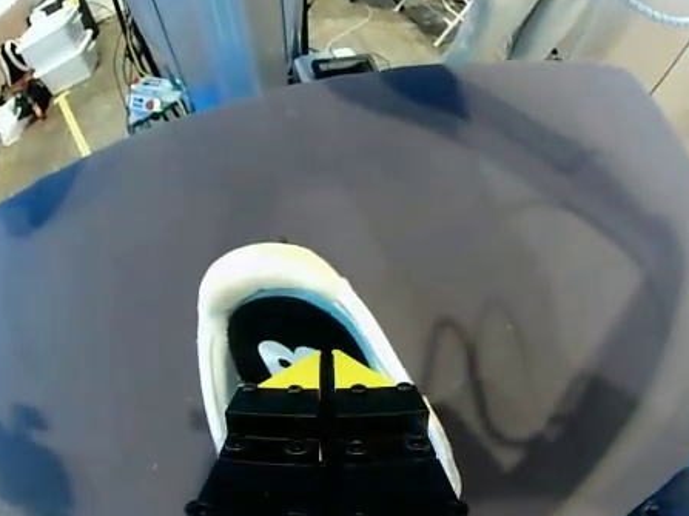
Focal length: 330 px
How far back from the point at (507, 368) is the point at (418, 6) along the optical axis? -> Approximately 142.2 centimetres.
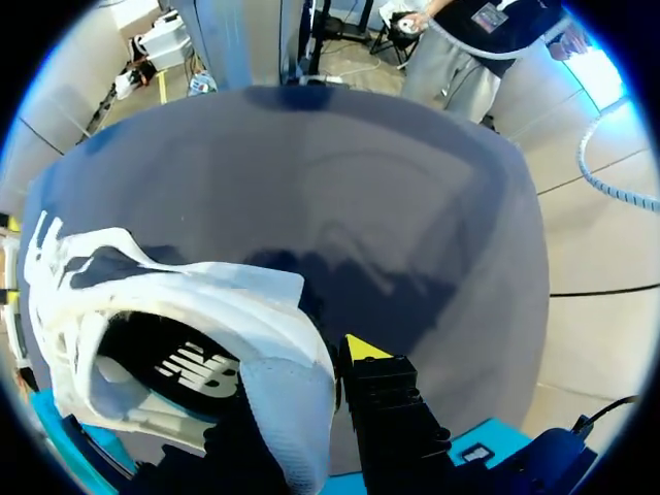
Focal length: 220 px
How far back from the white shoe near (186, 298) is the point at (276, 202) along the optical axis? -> Approximately 16.9 centimetres.
